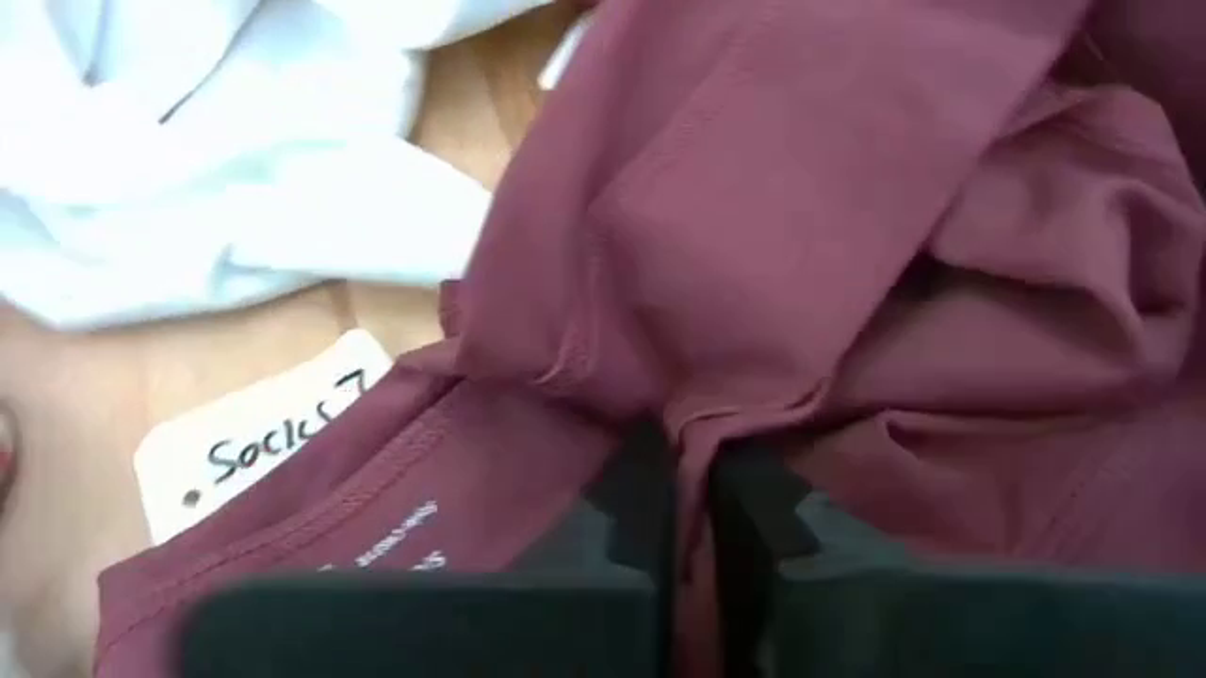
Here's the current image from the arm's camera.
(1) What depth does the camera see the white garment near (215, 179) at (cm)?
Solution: 11.7
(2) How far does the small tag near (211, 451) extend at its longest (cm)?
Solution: 4.7
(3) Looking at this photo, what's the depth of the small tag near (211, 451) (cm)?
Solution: 10.7
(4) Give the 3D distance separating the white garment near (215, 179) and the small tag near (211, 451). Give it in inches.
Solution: 2.1
